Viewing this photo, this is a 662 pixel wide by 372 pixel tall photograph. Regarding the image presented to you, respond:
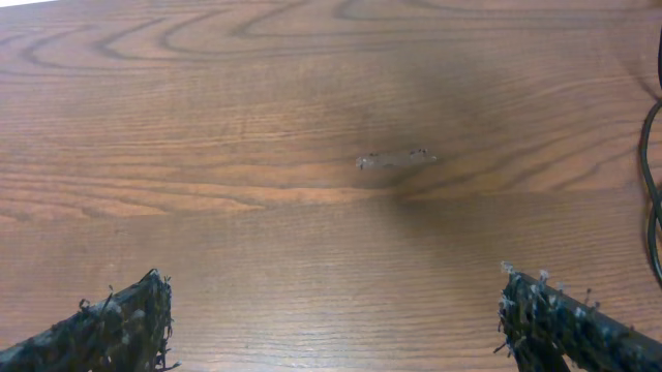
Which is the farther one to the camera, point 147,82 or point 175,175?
point 147,82

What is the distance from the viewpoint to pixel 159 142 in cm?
39.0

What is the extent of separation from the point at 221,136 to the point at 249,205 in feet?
0.30

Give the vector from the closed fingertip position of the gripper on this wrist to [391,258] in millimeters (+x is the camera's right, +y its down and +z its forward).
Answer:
(60, 35, 219)

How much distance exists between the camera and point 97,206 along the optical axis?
36.9cm

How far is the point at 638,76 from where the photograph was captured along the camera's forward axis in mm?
351

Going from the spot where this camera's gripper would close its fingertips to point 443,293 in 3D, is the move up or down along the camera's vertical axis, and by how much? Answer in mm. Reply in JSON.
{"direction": "down", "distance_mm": 63}

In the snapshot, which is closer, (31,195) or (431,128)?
(431,128)

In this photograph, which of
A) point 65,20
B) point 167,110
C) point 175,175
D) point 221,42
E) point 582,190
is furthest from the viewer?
point 65,20

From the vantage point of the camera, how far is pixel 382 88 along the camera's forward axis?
0.38 meters

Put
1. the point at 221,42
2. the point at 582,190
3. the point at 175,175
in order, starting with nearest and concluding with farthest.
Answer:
the point at 582,190
the point at 175,175
the point at 221,42

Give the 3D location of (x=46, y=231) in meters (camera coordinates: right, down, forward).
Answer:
(-0.310, 0.052, 0.365)

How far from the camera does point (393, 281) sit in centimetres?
30.6

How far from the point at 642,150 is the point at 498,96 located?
141mm

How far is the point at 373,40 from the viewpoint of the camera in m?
0.41

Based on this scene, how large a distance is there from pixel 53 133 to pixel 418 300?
0.47 m

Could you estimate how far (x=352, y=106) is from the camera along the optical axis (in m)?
0.38

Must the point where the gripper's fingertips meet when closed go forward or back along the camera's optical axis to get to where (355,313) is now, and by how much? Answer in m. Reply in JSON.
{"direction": "forward", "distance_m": 0.206}

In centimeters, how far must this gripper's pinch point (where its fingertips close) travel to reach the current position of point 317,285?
22.6

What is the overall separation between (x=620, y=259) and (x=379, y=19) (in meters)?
0.36

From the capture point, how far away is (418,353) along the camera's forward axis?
283 mm

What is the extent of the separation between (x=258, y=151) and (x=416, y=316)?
23.1 cm

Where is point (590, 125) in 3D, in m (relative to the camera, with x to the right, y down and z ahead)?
(0.267, -0.060, 0.338)

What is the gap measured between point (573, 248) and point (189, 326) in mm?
359

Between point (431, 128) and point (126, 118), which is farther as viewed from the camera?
point (126, 118)

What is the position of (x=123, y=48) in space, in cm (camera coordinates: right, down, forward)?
(-27.7, -18.5, 45.1)

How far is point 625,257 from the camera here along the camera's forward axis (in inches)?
11.48
